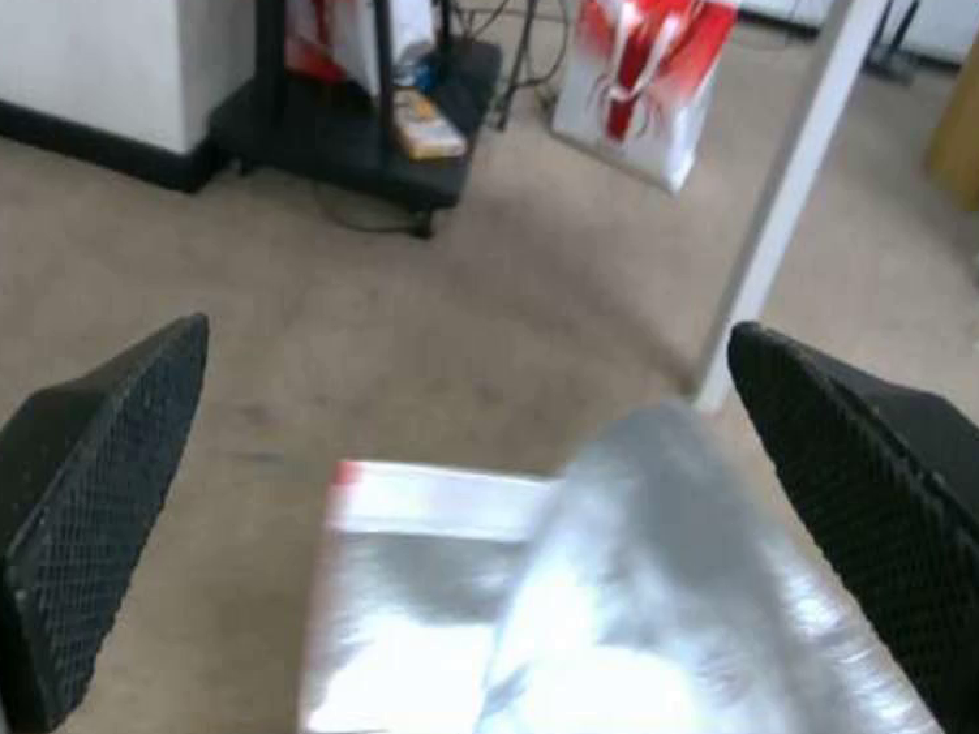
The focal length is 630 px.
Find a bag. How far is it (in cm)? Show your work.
Pixel: (651, 29)
Edges: (572, 44), (711, 84)
Span in pixels = sqrt((711 - 572)^2 + (84 - 44)^2) = 145 px
Physical span ≈ 27.5 cm
Distance from the camera = focal length * physical span / span in pixels = 630 * 27.5 / 145 = 119.5 cm
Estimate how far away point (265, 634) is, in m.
0.537
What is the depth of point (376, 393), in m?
0.759
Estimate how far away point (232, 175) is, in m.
1.049
